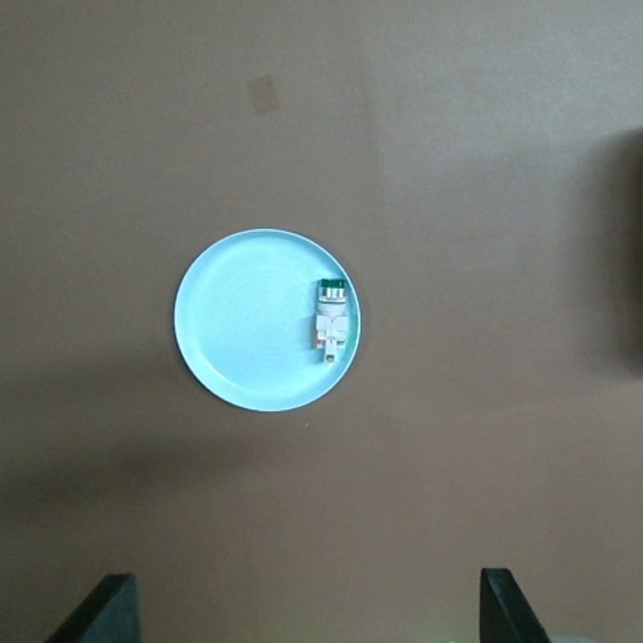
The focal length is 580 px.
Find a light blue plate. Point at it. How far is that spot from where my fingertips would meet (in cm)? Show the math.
Where the fingertips would meet: pixel (312, 584), depth: about 16.4 cm
Light blue plate: pixel (245, 305), depth: about 58.5 cm
Ahead = object depth - fingertip depth = 58.5 - 16.4 = 42.1 cm
Right of the fingertips: about -9.3 cm
Down from the fingertips: about -12.2 cm
Straight-line distance = sqrt(ahead^2 + right^2 + down^2) = sqrt(42.1^2 + (-9.3)^2 + (-12.2)^2) = 44.8 cm
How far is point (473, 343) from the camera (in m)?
0.61
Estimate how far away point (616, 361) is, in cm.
62.0
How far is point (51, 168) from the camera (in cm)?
54.7
